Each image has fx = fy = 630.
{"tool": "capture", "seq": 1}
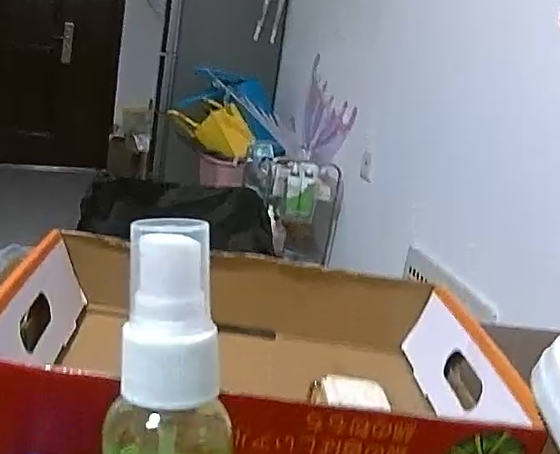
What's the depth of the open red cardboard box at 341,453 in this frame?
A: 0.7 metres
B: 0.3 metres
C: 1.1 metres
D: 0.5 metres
B
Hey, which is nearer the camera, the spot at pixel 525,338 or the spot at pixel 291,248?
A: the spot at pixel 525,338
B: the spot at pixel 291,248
A
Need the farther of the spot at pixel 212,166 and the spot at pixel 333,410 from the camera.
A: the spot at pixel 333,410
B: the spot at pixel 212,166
B
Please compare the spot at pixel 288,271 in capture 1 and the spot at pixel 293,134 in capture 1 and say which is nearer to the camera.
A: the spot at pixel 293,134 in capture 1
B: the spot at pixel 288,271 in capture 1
B
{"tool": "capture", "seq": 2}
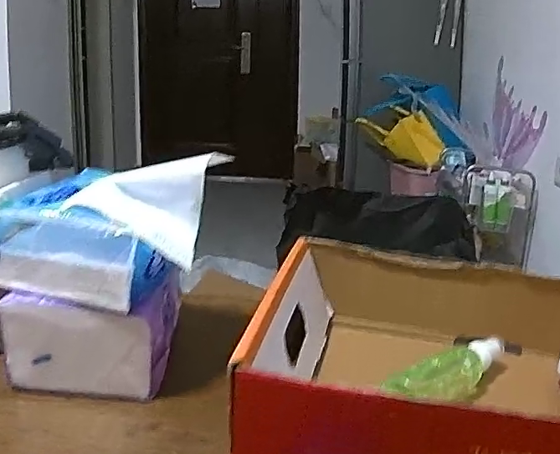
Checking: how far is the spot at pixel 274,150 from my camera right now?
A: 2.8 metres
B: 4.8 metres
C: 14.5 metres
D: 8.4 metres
B
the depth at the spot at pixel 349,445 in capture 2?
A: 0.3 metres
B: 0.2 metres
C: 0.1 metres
A
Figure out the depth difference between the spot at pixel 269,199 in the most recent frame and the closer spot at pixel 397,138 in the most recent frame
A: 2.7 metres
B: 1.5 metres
B
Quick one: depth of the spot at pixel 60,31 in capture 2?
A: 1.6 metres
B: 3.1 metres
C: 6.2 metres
B
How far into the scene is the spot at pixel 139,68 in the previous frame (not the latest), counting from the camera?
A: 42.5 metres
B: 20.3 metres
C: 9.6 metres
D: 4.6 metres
D
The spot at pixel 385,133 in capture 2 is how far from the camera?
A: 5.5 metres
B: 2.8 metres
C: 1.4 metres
B
